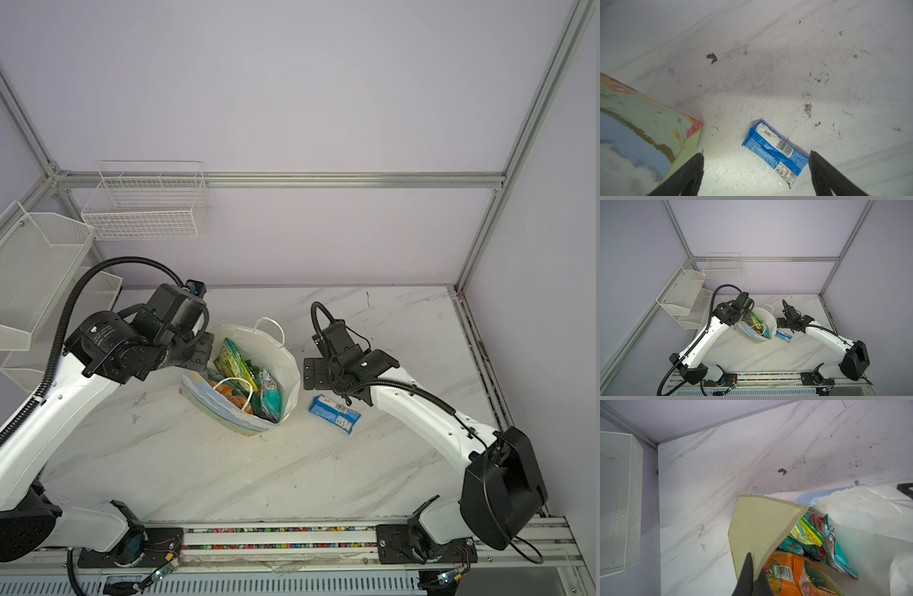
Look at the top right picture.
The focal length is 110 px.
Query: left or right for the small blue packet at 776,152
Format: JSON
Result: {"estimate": "right"}
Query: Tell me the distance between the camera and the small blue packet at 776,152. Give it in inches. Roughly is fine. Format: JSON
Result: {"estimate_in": 8}
